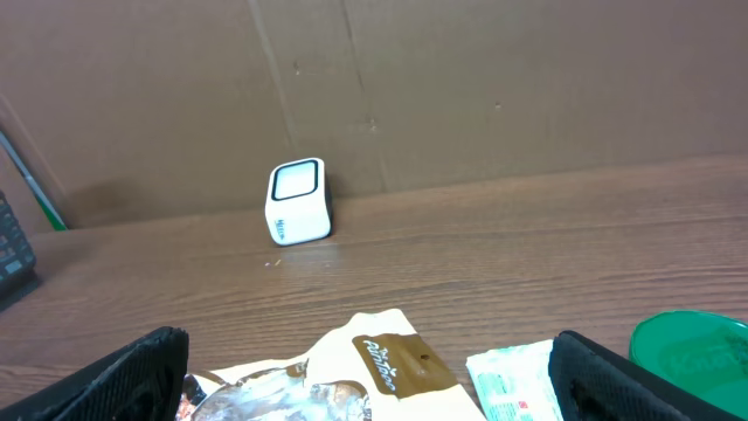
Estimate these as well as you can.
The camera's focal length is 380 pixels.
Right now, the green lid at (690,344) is 0.18 metres from the gripper tips.
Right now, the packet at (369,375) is 0.20 metres from the gripper tips.
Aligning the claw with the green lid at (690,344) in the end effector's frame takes 0.16 metres right and 0.07 metres down.
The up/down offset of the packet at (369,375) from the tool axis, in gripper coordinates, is 0.16 metres down.
